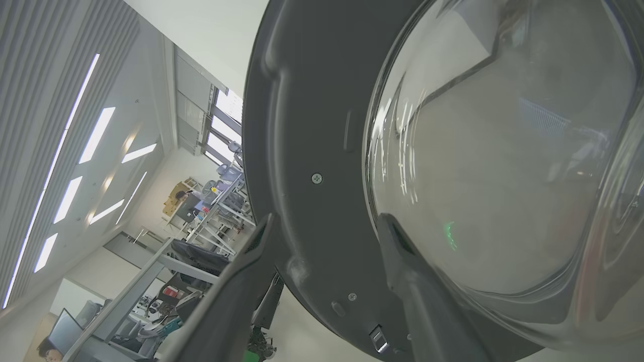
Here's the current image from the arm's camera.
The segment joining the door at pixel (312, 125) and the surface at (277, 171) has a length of 3.8 cm.
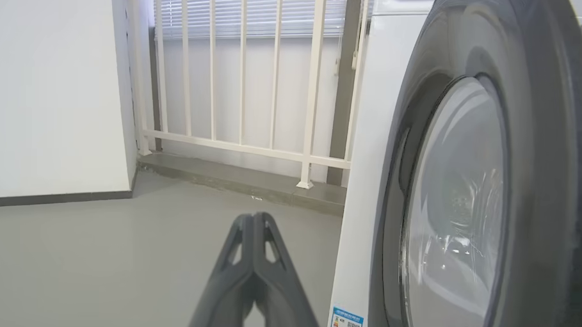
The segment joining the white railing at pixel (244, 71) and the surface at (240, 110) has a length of 18.1 cm.
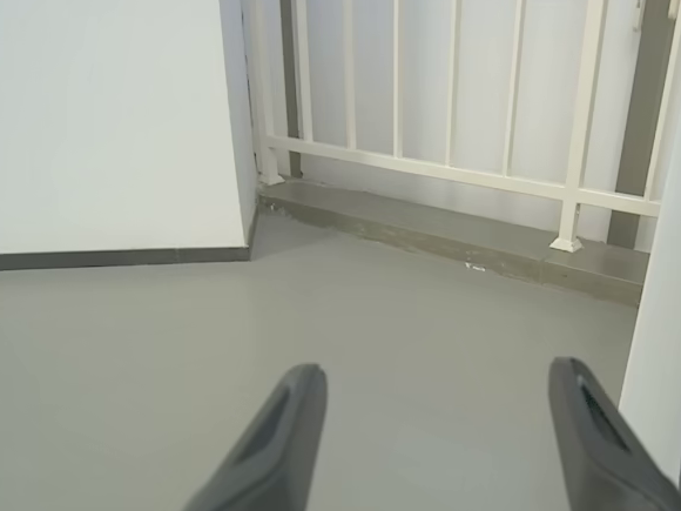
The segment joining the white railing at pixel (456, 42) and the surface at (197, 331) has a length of 87.9 cm.
